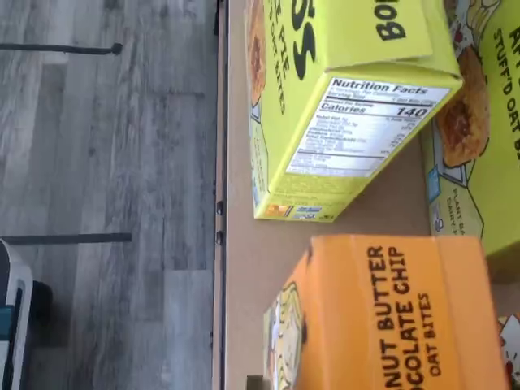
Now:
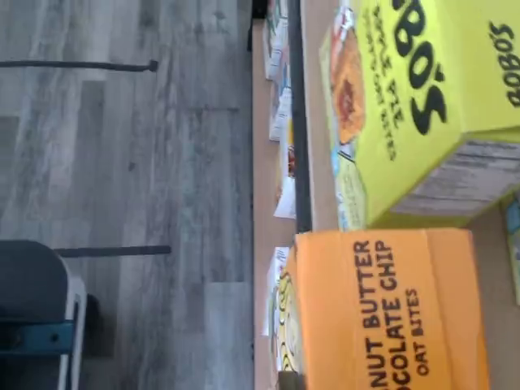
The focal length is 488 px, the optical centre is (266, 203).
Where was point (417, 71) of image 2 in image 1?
[296, 10]
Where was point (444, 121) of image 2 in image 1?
[314, 60]
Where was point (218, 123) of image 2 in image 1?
[182, 108]
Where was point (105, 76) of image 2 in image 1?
[66, 59]
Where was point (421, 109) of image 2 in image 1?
[299, 52]
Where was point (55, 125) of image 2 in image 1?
[13, 108]
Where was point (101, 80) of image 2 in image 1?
[62, 63]
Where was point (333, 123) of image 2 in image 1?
[249, 85]
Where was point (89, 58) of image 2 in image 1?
[51, 41]
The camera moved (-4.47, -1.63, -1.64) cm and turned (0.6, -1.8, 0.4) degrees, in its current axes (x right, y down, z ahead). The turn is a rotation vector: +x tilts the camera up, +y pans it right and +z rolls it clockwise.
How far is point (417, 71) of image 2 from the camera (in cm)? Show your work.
Match in image 1: (296, 10)
Lens distortion: small
Without the rotation = (296, 10) rotated by (-0.6, 1.8, -0.4) degrees = (310, 15)
Disparity in x = 310 − 417 = -107 px
Pixels from centre = 310 − 266 = 44 px
Depth = (focal length × move right − pixels from centre × move ahead) / disparity = (488 × (-4.47) − 44 × (-1.64)) / (-107) = (-2181.36 − (-72.16)) / (-107) = -2109.2 / (-107) = 19.7 cm
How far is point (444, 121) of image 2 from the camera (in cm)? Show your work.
Match in image 1: (314, 60)
Lens distortion: small
Without the rotation = (314, 60) rotated by (-0.6, 1.8, -0.4) degrees = (328, 65)
Disparity in x = 328 − 444 = -116 px
Pixels from centre = 328 − 266 = 62 px
Depth = (focal length × move right − pixels from centre × move ahead) / disparity = (488 × (-4.47) − 62 × (-1.64)) / (-116) = (-2181.36 − (-101.68)) / (-116) = -2079.68 / (-116) = 17.9 cm
